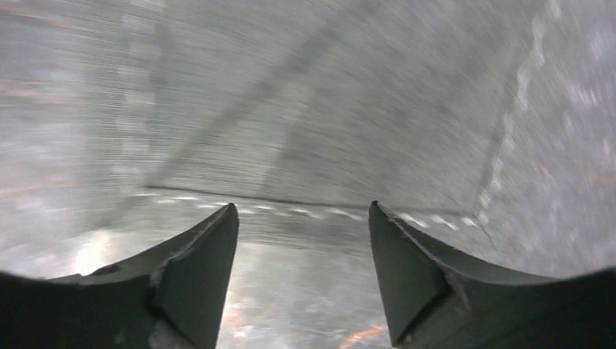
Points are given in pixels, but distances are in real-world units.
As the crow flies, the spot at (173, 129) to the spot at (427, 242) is 13.8 cm.
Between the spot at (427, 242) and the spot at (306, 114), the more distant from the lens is the spot at (306, 114).
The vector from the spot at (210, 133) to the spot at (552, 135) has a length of 19.4 cm.
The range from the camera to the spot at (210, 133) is 17.0 cm.
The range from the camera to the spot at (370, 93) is 16.7 cm.
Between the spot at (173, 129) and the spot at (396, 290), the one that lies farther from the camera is the spot at (173, 129).
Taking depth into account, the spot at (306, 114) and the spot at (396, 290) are 10.1 cm apart.
